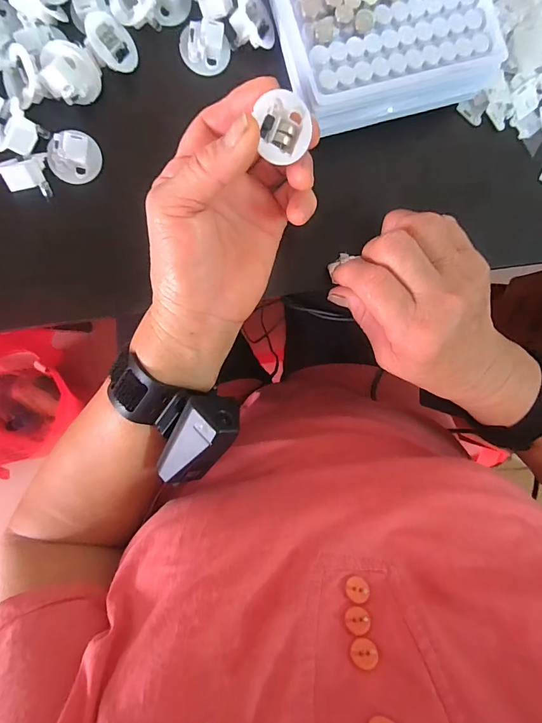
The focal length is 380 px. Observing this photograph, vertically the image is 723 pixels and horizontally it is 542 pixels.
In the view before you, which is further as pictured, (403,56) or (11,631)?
(403,56)

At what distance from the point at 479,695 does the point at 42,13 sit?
17.05 inches

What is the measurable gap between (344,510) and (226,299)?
14.4cm

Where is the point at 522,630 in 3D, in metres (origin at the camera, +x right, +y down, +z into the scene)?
(0.116, 0.124, 0.177)

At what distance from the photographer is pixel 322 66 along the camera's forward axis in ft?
0.769

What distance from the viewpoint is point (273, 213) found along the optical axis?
246 mm

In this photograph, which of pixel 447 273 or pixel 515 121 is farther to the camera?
pixel 515 121

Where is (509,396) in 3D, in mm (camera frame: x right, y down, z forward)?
(162, 24, 261)

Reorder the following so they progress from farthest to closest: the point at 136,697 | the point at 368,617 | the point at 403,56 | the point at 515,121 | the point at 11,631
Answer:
the point at 515,121 → the point at 403,56 → the point at 11,631 → the point at 368,617 → the point at 136,697

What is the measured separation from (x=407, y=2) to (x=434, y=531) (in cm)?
32.2

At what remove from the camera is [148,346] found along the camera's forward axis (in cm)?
24.0

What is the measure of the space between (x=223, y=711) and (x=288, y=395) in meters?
0.267

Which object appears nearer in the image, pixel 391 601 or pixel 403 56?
pixel 391 601

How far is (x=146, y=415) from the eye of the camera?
25.0 centimetres

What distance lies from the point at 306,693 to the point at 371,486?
0.108m

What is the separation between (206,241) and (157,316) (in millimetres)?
55

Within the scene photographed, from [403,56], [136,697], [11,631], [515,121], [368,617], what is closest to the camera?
[136,697]

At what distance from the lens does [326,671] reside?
0.571 feet

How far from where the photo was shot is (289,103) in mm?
195

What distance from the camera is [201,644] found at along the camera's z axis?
0.179 m

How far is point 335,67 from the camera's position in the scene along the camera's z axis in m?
0.236

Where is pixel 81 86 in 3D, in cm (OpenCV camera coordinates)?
(-11.8, -17.1, 23.9)

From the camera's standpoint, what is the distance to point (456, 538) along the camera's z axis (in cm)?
21.1
